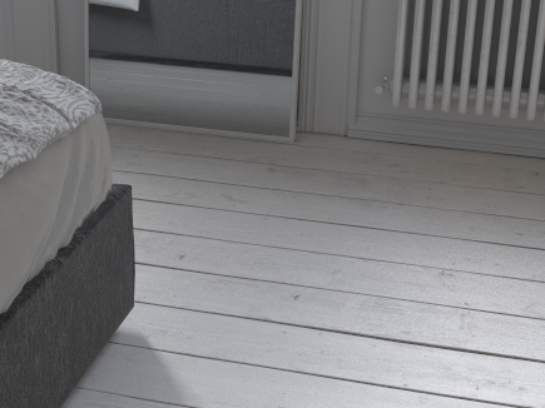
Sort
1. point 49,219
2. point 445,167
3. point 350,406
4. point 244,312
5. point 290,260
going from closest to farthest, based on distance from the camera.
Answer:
point 49,219 → point 350,406 → point 244,312 → point 290,260 → point 445,167

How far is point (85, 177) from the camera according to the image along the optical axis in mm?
1985

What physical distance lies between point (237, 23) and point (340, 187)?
61 cm

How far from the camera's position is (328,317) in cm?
239

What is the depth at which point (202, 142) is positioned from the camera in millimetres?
3320

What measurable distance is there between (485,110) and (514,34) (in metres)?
0.24

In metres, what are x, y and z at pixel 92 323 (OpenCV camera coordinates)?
(-0.34, 0.23, 2.09)

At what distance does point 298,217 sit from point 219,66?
68cm

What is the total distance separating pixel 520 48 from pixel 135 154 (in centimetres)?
112

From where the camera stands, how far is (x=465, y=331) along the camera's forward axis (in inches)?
92.6

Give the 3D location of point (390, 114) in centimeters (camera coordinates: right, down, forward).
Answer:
(36, -27, 337)

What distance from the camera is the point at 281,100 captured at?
3302 millimetres

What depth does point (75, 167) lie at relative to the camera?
6.29 feet

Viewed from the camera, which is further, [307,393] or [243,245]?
[243,245]

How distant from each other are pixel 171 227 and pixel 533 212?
0.94 meters

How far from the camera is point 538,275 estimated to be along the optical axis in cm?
259

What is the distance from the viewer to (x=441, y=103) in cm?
318

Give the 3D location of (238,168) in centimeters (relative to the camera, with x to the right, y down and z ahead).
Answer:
(-10, -10, 314)

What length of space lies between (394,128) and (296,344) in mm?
1242

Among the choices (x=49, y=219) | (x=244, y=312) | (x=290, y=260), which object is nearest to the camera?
(x=49, y=219)

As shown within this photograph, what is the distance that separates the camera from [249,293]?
8.11 ft

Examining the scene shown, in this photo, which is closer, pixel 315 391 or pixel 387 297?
pixel 315 391

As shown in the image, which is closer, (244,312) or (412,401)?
(412,401)
